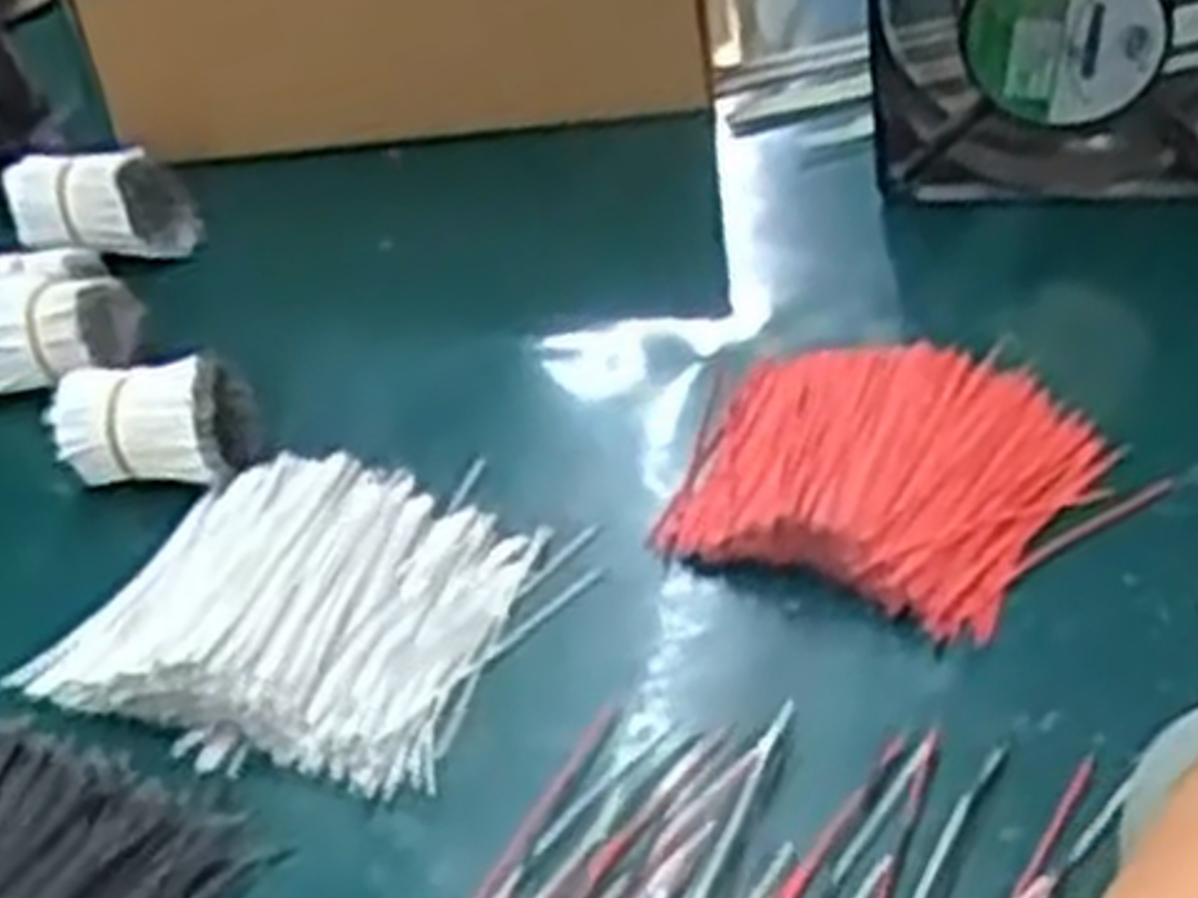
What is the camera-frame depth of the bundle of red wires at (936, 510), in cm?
52.9
